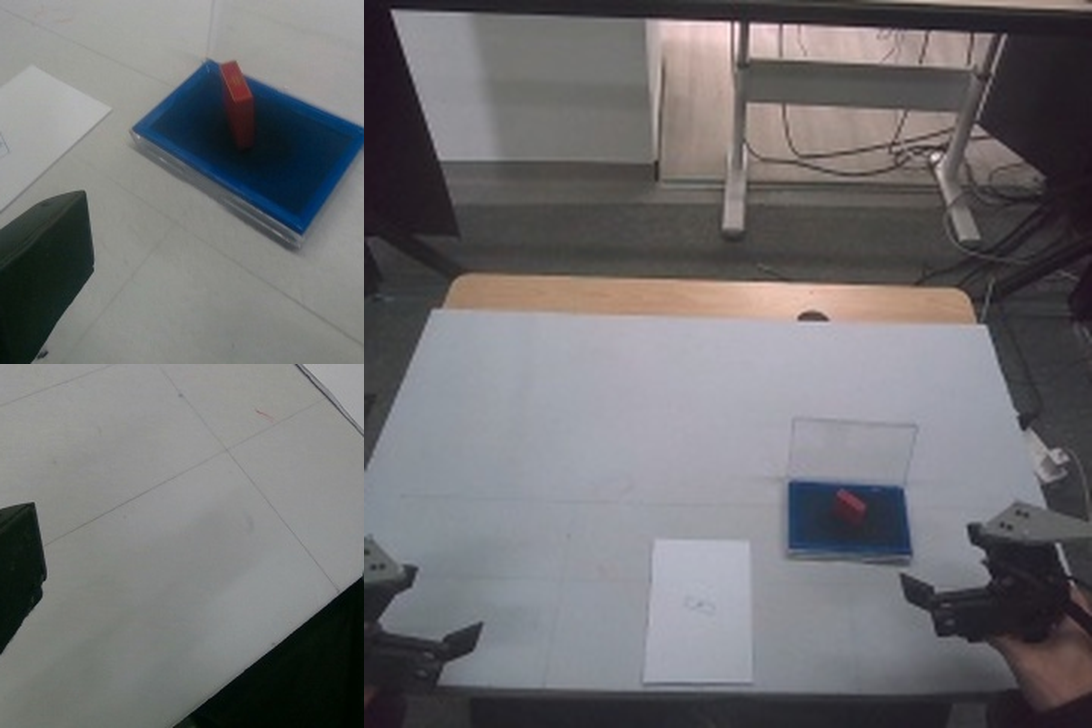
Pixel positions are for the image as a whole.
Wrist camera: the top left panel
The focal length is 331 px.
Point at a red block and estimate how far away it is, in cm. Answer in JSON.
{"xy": [237, 102], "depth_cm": 17.3}
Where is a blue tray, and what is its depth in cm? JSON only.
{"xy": [305, 205], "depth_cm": 18.4}
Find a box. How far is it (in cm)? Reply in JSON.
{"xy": [260, 160], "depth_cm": 20.2}
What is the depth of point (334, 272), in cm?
17.8
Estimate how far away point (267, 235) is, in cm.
19.2
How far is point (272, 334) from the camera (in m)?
0.164
